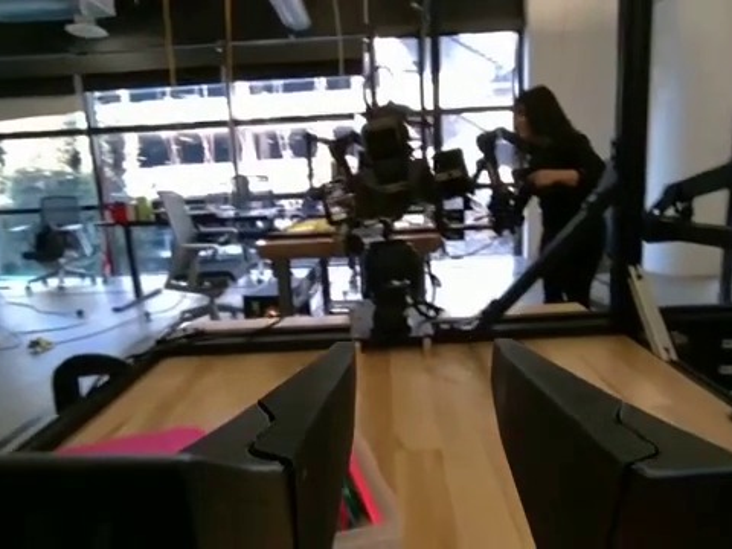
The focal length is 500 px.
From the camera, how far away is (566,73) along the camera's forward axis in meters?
3.780

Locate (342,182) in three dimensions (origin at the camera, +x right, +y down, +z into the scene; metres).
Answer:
(-0.029, -0.115, 0.617)

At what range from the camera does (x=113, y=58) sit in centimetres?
436.1

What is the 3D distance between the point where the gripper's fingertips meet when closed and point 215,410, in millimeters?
533

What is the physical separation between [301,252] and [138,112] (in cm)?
323.7

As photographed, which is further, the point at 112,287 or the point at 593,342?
the point at 112,287

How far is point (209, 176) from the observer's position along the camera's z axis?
4.484 meters

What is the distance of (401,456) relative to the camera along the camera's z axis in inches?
18.44

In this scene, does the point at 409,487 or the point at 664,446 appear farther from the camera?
the point at 409,487

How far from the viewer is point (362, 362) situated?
2.331 feet

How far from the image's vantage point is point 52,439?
1.725 feet

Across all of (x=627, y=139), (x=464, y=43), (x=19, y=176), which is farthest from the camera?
(x=19, y=176)

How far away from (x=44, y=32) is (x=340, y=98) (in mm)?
2614

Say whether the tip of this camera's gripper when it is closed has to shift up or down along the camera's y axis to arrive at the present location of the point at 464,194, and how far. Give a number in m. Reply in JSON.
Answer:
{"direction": "up", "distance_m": 0.122}

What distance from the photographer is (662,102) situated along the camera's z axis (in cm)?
335.8

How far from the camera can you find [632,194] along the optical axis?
2.354 feet

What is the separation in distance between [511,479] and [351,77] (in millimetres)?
4362

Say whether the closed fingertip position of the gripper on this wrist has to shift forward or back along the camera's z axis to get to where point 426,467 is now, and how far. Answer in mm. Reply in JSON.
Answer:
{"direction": "forward", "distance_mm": 337}

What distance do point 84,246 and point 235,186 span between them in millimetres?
1530

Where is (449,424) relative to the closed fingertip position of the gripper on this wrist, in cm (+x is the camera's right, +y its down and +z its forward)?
(7.5, 14.0, 41.3)

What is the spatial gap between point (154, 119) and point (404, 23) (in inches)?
92.03

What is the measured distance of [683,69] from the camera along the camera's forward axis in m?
3.192

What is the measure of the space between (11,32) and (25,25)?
135 mm

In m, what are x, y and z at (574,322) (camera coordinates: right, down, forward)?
(0.333, 0.077, 0.777)

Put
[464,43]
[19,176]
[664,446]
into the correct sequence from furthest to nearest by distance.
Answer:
[19,176], [464,43], [664,446]

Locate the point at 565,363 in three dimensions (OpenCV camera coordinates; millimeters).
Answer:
(271, 121, 660)

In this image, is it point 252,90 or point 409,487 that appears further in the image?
point 252,90
